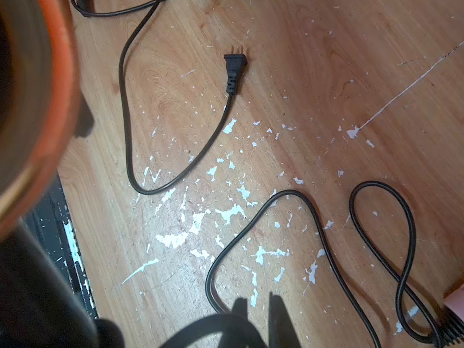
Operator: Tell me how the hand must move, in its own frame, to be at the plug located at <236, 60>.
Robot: left by 3.0 cm, then up by 6.7 cm, then forward by 25.4 cm
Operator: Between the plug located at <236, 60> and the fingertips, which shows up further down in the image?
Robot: the fingertips
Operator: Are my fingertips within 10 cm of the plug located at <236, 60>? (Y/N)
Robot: N
